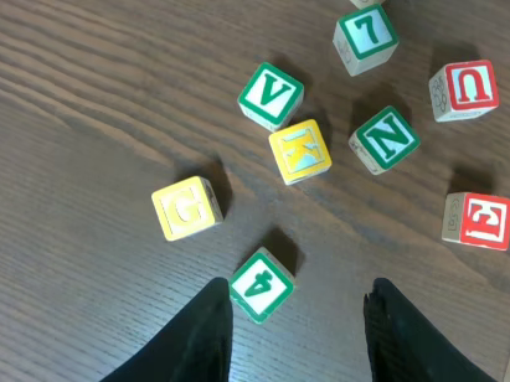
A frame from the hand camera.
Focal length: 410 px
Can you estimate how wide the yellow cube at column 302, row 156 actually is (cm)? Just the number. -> 3.0
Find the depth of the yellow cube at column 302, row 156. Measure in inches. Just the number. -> 9.3
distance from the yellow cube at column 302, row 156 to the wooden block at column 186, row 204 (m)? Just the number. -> 0.072
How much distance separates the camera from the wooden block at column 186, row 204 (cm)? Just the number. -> 23.3
